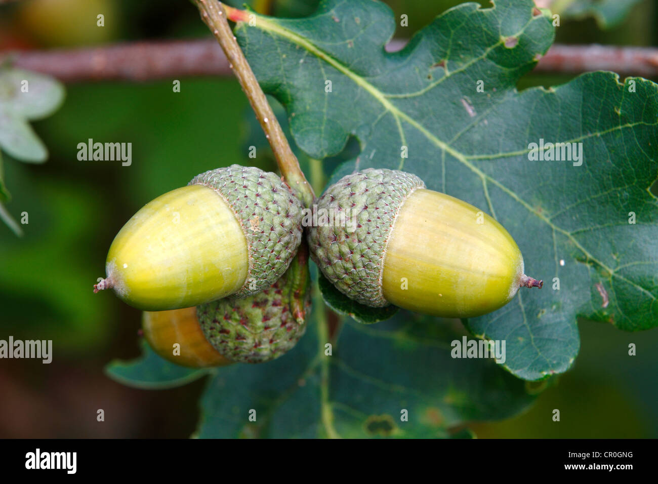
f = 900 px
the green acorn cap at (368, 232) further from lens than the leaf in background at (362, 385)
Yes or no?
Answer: no
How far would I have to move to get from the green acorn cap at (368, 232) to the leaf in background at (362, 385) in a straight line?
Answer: The vector from the green acorn cap at (368, 232) to the leaf in background at (362, 385) has a length of 0.054 m.
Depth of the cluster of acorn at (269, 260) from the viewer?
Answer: The depth at the cluster of acorn at (269, 260) is 0.122 m.
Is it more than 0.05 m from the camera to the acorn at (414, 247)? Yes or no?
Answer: yes
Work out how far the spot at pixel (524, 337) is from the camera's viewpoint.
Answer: The distance from the camera to the spot at pixel (524, 337) is 0.129 m.
